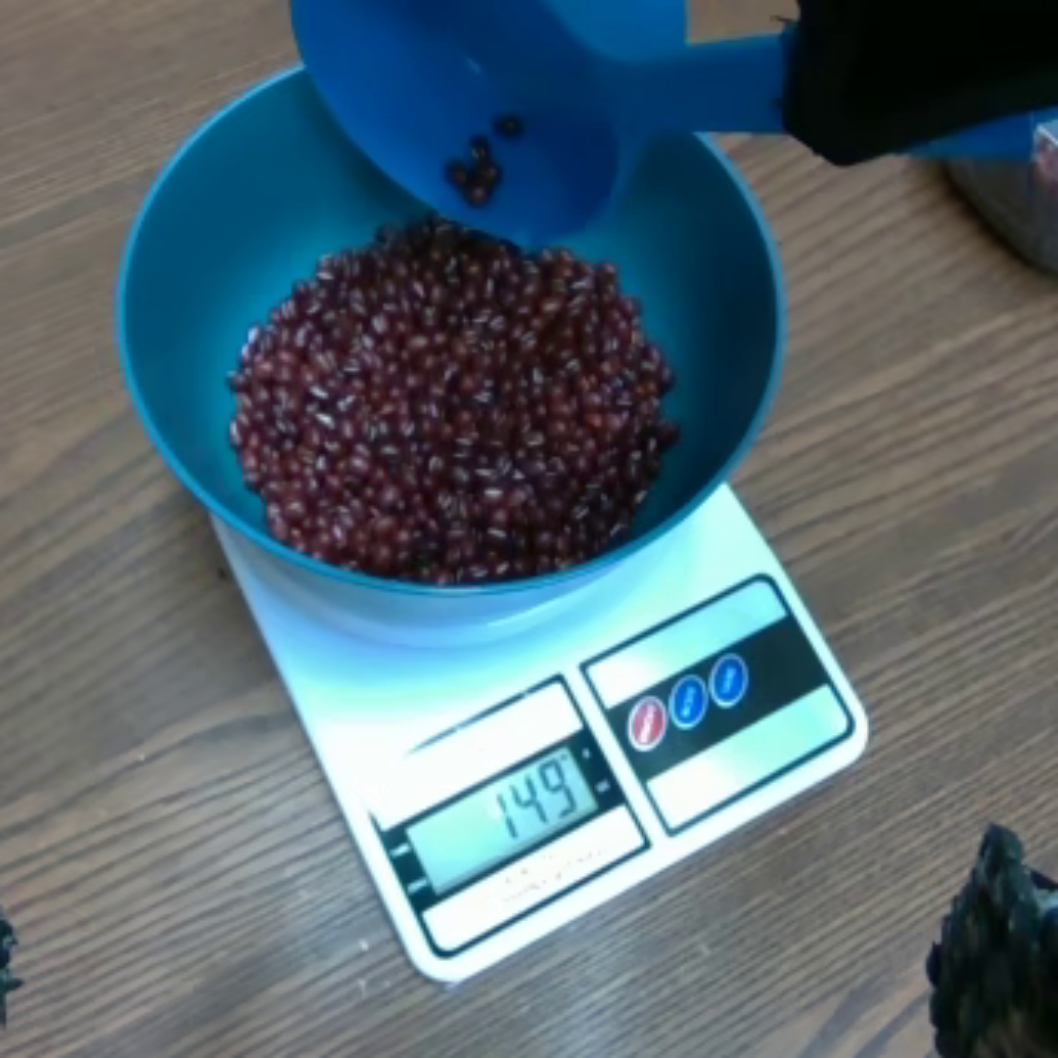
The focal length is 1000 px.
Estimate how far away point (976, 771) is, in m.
0.311
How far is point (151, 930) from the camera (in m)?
0.283
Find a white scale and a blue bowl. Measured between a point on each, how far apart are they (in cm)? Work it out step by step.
White scale: at (544, 755), depth ≈ 28.9 cm
Blue bowl: at (274, 197), depth ≈ 29.2 cm
Gap in the image plane ≈ 18.1 cm
Depth gap = 29.2 - 28.9 = 0.3 cm
Total distance = sqrt(gap in the image plane^2 + depth gap^2) = sqrt(18.1^2 + 0.3^2) = 18.1 cm
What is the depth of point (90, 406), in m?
0.348
